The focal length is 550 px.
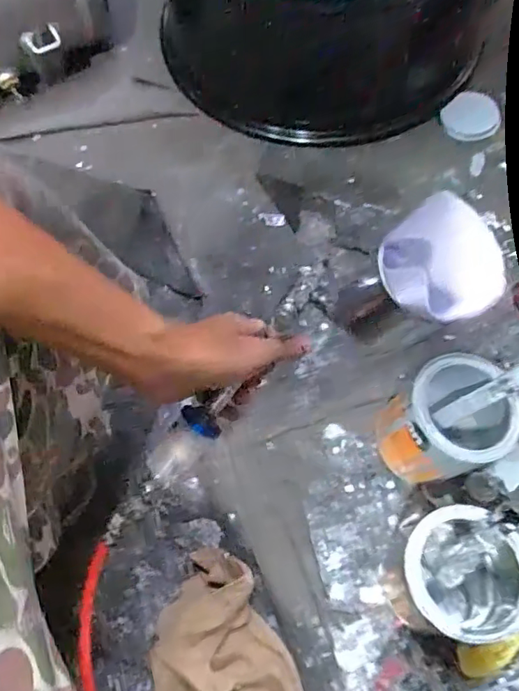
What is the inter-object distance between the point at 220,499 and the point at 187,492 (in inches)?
1.52

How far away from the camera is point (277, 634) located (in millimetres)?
574

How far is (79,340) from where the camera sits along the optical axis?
0.33m

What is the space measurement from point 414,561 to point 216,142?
657 millimetres

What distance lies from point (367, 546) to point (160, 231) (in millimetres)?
510

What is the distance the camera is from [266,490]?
63.6 centimetres

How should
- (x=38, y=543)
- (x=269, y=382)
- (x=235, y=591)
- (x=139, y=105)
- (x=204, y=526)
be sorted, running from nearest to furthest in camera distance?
(x=38, y=543)
(x=235, y=591)
(x=204, y=526)
(x=269, y=382)
(x=139, y=105)

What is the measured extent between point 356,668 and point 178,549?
224mm

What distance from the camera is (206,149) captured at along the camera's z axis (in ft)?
2.77

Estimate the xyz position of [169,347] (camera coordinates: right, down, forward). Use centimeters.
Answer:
(-5.8, 0.1, 35.1)

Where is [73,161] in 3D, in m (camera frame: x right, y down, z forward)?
(-0.279, -0.276, 0.819)

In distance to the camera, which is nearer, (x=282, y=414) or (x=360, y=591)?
(x=360, y=591)

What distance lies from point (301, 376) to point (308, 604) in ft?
0.87

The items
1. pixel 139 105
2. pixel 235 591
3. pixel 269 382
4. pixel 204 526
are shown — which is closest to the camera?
pixel 235 591

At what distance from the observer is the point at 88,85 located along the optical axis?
0.93 metres

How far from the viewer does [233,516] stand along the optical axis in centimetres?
62.7

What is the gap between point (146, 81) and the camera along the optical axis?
2.990ft

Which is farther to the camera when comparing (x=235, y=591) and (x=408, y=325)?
(x=408, y=325)

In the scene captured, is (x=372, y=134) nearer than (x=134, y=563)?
No

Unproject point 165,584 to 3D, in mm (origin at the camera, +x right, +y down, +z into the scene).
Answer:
(-103, 264, 601)

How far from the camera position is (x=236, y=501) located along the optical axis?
2.079 feet

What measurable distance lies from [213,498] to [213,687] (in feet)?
0.61

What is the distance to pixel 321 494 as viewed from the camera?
627 mm
